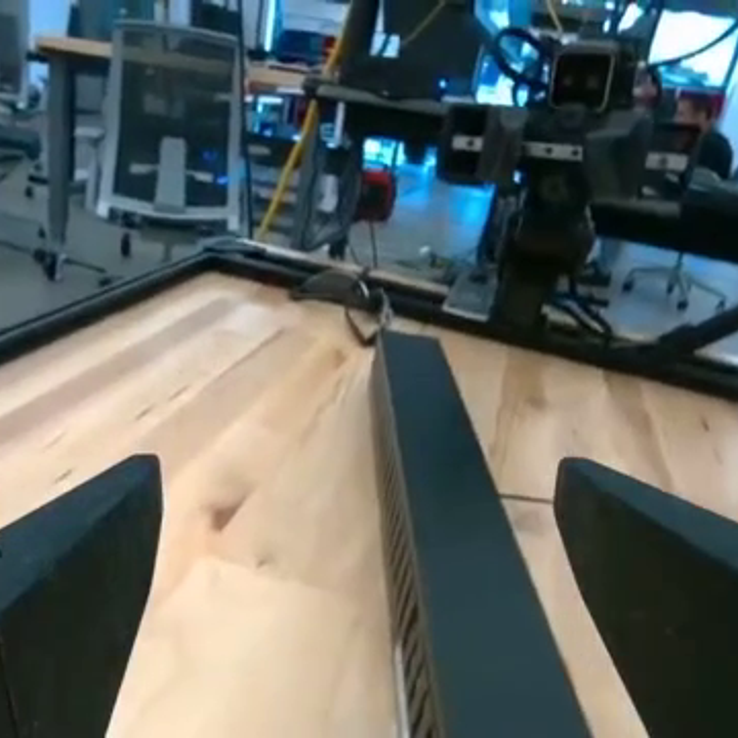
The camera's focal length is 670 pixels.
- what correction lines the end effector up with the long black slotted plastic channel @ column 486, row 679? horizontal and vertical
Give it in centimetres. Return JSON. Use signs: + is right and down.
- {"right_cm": 5.2, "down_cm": 12.2}
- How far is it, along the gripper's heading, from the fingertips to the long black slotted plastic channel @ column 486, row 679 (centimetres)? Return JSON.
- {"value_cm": 8.3}
